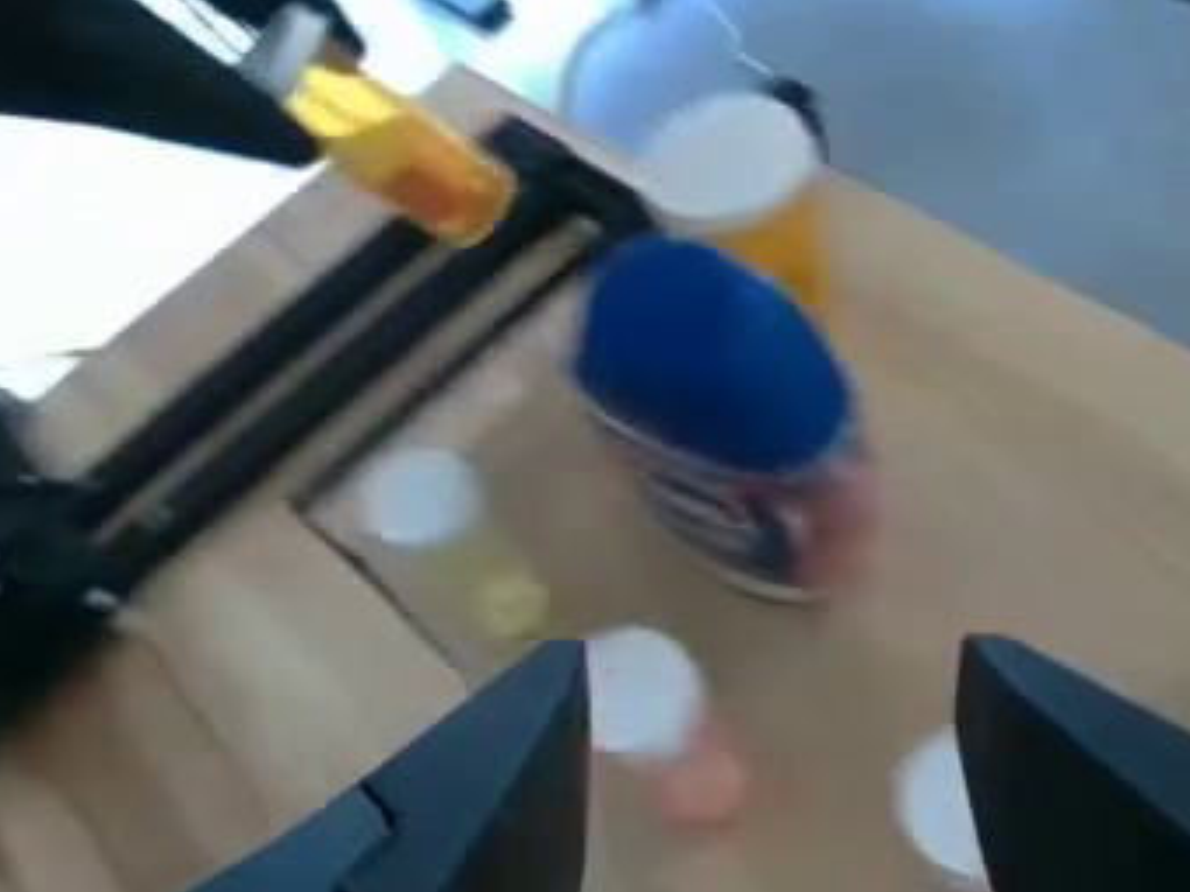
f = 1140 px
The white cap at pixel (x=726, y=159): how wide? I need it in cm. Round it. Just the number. 4
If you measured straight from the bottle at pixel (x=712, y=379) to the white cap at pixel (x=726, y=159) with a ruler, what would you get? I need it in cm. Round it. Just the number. 9
